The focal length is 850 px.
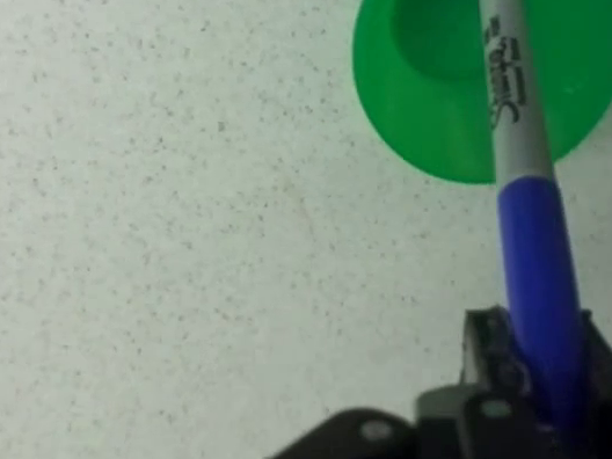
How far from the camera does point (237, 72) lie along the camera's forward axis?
32.3 cm

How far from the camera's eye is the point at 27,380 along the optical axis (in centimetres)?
37.6

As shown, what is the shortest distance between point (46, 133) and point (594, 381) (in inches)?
9.98

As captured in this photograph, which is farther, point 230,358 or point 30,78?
point 230,358

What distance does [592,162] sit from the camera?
0.33 metres

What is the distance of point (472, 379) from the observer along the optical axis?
0.14 meters

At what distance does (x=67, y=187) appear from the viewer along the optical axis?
1.123 feet

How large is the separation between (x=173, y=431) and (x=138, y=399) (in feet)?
0.07

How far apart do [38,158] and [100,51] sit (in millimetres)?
49

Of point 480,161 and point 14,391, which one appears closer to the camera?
point 480,161

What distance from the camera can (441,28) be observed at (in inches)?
10.42

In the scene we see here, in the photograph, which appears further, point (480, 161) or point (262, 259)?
point (262, 259)

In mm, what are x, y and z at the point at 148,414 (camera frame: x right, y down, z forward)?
(-69, 82, 381)

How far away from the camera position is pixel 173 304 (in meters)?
0.36

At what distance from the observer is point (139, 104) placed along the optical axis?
0.33 m

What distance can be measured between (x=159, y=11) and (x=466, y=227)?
0.473ft

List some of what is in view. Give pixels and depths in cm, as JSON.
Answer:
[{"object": "marker", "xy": [515, 101], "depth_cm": 18.5}]

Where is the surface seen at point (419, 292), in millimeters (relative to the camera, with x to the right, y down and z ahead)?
(48, 27, 355)
